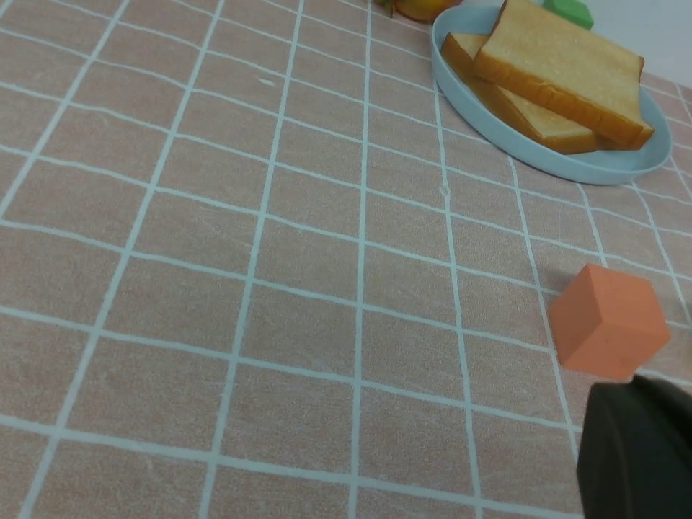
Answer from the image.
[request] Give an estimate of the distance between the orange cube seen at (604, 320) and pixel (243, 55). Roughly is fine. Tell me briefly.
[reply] Roughly 24cm.
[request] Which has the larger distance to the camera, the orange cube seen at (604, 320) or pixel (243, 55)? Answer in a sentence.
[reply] That would be pixel (243, 55).
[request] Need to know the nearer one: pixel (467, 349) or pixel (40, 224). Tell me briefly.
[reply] pixel (40, 224)
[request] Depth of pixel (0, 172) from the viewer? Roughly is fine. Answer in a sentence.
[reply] I'd say 25cm.
